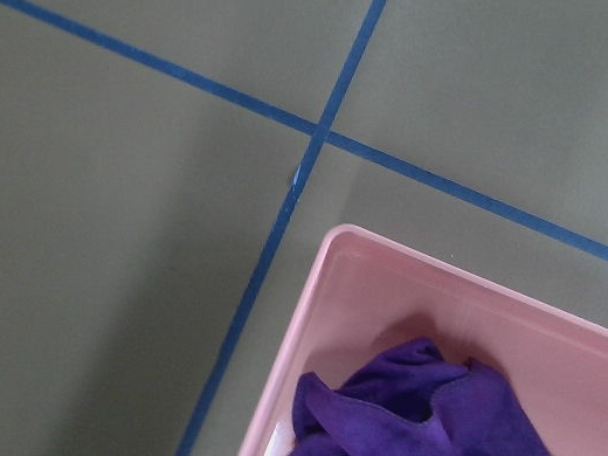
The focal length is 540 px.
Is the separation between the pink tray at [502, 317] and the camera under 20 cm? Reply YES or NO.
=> NO.
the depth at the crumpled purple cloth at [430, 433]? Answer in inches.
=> 13.7 in.
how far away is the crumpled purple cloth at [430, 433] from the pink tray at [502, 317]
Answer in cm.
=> 10.7 cm.
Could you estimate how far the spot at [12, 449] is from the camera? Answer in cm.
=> 41.2 cm.
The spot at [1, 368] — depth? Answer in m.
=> 0.417 m.
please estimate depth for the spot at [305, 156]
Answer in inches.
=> 16.5 in.
